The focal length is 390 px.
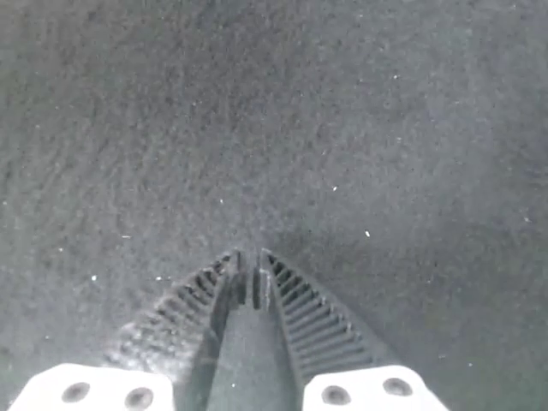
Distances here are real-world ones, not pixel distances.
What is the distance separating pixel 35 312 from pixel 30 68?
94 millimetres

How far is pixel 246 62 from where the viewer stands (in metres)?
0.147

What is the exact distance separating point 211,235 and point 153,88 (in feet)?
0.198

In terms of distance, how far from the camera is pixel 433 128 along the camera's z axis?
142 mm

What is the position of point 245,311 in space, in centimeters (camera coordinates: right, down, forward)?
(-0.8, 3.9, 13.7)

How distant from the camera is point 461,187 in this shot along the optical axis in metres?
0.139

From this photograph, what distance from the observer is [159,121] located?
147 millimetres

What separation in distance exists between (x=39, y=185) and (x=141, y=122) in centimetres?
4.6

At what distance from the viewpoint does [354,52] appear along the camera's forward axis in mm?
145

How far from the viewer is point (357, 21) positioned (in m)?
0.146

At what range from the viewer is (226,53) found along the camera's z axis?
0.147 meters

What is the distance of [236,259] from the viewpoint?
12.7cm

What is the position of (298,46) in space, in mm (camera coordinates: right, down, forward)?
(11, -57, 146)

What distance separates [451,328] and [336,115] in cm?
8.4

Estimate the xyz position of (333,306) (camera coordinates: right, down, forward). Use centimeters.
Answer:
(1.7, 2.9, 10.5)

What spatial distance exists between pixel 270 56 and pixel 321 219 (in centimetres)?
6.4

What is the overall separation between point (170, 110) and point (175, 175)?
25 millimetres

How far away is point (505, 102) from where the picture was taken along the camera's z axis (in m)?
0.140
